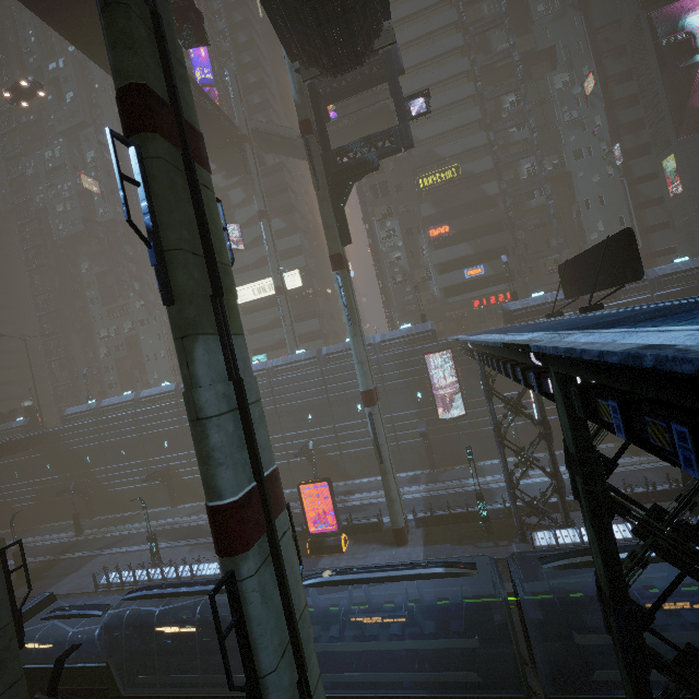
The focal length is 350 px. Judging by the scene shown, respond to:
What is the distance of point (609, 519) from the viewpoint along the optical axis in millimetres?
6691

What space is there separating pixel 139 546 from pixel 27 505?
1087 inches

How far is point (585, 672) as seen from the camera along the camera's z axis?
35.7 feet

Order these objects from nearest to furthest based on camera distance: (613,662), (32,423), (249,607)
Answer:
1. (249,607)
2. (613,662)
3. (32,423)

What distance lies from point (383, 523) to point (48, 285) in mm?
67036

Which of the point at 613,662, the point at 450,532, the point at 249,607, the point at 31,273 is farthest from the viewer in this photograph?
the point at 31,273

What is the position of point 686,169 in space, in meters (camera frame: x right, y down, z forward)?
(36.45, -19.44, 37.81)

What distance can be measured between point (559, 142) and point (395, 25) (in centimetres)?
2466

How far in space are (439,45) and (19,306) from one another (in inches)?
3540

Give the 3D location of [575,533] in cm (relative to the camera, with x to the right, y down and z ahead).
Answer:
(1212, 989, 1878)

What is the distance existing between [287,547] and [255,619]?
68.3 inches

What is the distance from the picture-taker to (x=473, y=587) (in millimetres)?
17906

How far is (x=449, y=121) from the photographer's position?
41.7 metres

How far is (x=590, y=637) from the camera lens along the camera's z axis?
382 inches

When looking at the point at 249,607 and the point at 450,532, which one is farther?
the point at 450,532

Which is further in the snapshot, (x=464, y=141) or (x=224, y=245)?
(x=464, y=141)

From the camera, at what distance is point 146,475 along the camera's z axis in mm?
37656

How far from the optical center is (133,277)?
191 ft

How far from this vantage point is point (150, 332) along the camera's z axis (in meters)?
57.8

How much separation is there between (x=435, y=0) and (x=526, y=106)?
16.9 metres

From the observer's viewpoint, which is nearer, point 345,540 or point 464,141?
point 345,540

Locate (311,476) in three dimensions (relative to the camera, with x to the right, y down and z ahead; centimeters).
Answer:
(-401, 1354, 3719)

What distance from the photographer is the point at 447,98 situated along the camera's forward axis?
4166 centimetres
